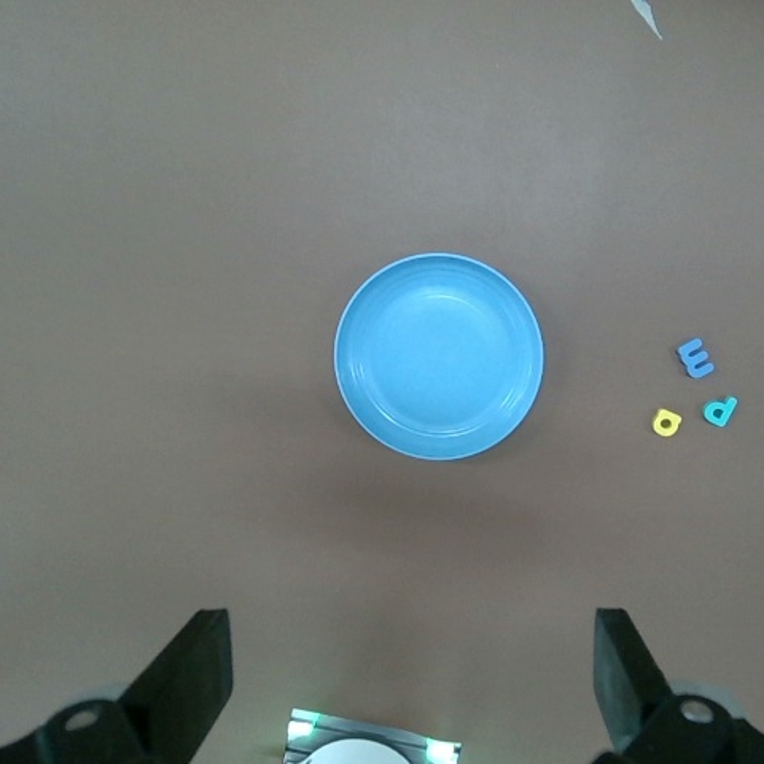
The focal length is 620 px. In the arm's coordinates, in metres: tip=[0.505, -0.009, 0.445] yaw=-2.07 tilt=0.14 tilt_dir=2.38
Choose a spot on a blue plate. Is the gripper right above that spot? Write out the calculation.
Blue plate: pixel (440, 349)
Going straight down, the gripper lands at: (459, 350)
Offset right in the image ≈ -0.019 m
Offset up in the image ≈ 0.001 m
Image right, in the arm's axes = (cos(yaw), sin(yaw)) = (cos(-2.07), sin(-2.07)) = (-0.479, -0.878)
Image up, in the arm's axes = (-sin(yaw), cos(yaw)) = (0.878, -0.479)
Move = offset right * image right + offset up * image up = -0.019 * (-0.479, -0.878) + 0.001 * (0.878, -0.479) = (0.010, 0.016) m
Goal = tip + move = (0.505, -0.009) + (0.010, 0.016) = (0.515, 0.007) m
Length of the move = sqrt(0.010^2 + 0.016^2) = 0.019 m
Lined up (within 0.02 m)? 0.019 < 0.02, so yes
